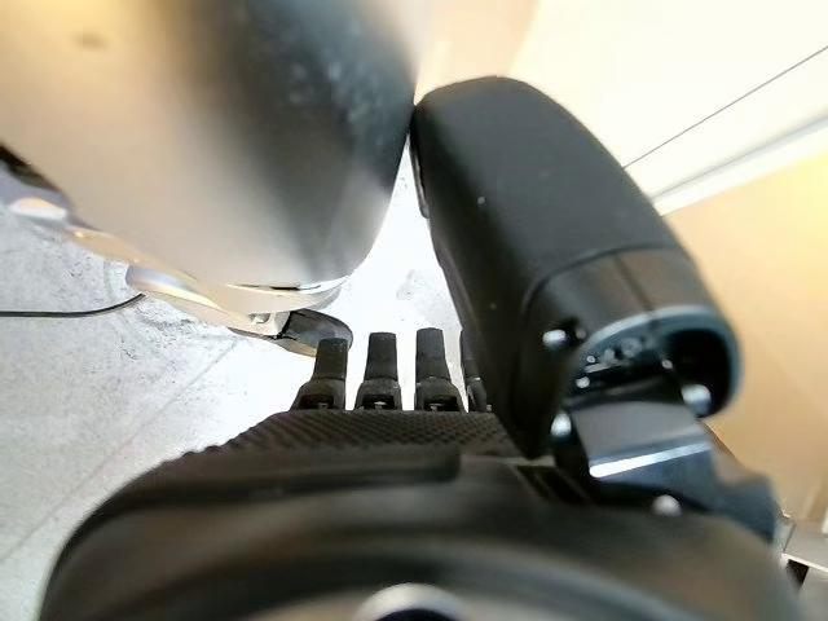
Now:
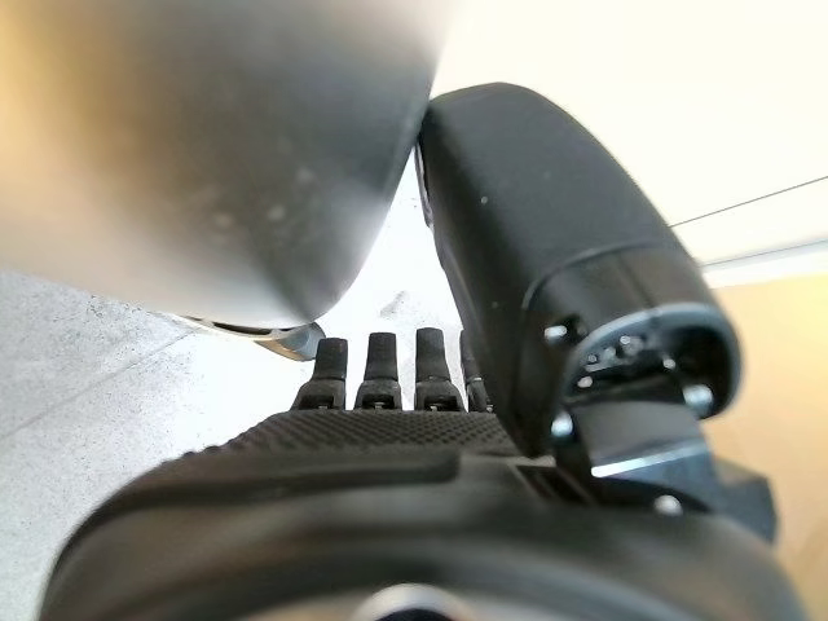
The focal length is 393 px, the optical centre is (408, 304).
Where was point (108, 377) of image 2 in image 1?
[155, 414]
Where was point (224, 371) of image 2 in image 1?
[262, 385]
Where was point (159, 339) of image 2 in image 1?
[194, 368]
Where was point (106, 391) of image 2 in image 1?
[157, 428]
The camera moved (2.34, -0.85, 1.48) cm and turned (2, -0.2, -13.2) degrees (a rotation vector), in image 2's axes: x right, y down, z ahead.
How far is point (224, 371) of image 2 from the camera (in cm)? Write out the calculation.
Same point in image 1: (262, 385)
Lens distortion: small
Corrected for the turn = (262, 385) rotated by (-2, 0.2, 13.2) degrees = (246, 364)
Disparity in x = 246 - 224 = 22 px
Pixels from centre = 246 - 408 = -162 px
Depth = (focal length · move right - pixels from centre · move ahead) / disparity = (393 · 2.34 - (-162) · 1.48) / 22 = (919.62 - (-239.76)) / 22 = 1159.38 / 22 = 52.7 cm
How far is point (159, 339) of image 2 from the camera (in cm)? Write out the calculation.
Same point in image 1: (194, 368)
Lens distortion: small
Corrected for the turn = (194, 368) rotated by (-2, 0.2, 13.2) degrees = (184, 331)
Disparity in x = 184 - 159 = 25 px
Pixels from centre = 184 - 408 = -224 px
Depth = (focal length · move right - pixels from centre · move ahead) / disparity = (393 · 2.34 - (-224) · 1.48) / 25 = (919.62 - (-331.52)) / 25 = 1251.14 / 25 = 50.0 cm
